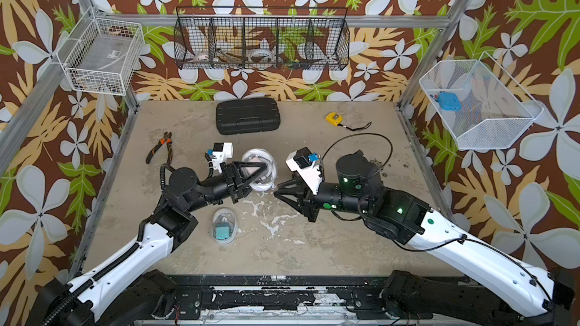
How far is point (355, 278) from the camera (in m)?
0.816
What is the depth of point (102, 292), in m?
0.436
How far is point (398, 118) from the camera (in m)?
1.214
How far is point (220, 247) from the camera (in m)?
0.853
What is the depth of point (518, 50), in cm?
71.9
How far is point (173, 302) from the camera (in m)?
0.685
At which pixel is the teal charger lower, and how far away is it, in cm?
(222, 233), 85.2 cm
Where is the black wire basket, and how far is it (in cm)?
(221, 37), 100.0 cm
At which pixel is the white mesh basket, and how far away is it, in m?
(495, 112), 0.783 m
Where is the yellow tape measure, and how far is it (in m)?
(334, 118), 1.160 m
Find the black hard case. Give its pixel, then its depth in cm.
(234, 116), 111.7 cm
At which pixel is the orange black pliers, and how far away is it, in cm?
(167, 139), 109.6 cm
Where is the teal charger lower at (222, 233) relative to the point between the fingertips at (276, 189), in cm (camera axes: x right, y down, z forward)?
-14.6, 17.3, 20.0
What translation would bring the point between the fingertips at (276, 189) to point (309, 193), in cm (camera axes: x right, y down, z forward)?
5.9, -1.2, -8.8
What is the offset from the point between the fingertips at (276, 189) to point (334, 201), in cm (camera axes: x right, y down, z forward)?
10.9, 0.3, -9.4
